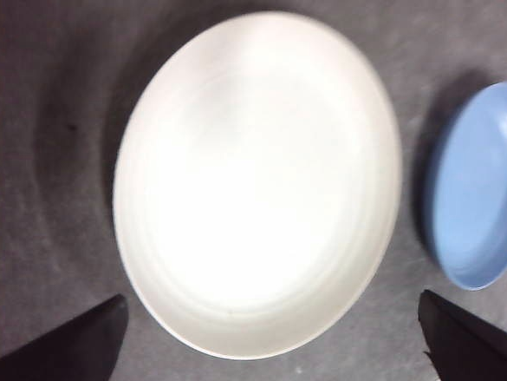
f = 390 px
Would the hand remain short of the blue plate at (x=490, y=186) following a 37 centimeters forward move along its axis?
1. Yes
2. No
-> 2. No
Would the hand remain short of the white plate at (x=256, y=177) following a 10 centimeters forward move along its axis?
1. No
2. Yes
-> 2. Yes
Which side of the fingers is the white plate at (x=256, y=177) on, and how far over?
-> Left 13 millimeters.
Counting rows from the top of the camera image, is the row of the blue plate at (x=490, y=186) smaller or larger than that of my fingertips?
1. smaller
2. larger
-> 1. smaller
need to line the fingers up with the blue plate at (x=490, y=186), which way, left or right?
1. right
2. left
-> 1. right
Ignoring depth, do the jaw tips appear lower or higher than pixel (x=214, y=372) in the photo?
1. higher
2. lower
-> 1. higher
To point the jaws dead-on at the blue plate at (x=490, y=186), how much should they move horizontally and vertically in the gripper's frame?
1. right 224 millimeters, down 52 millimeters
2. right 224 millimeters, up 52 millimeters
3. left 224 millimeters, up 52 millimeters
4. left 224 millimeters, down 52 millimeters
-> 1. right 224 millimeters, down 52 millimeters
